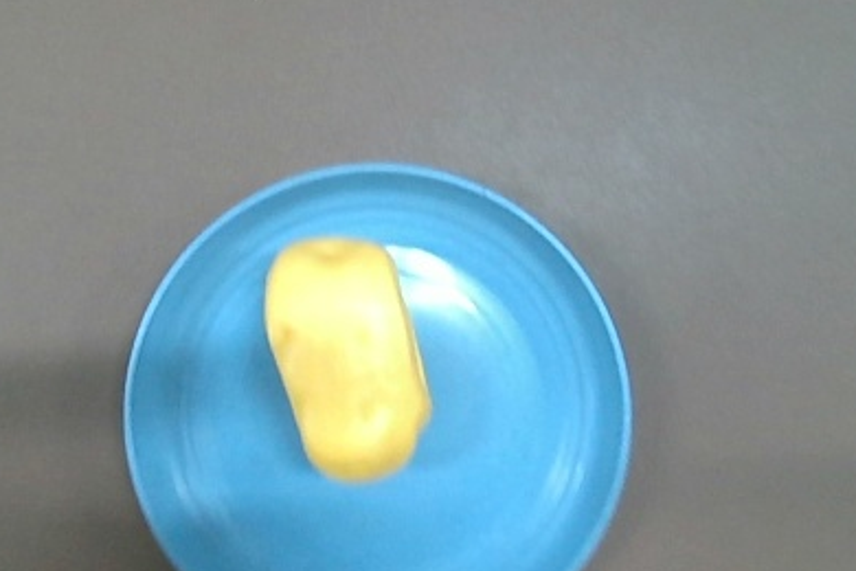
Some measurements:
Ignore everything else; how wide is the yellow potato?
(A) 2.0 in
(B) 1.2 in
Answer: A
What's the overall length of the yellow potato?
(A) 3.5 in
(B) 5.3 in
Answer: A
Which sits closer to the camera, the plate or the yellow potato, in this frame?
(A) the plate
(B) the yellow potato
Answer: B
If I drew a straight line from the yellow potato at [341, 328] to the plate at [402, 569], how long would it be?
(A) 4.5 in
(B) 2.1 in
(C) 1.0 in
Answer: A
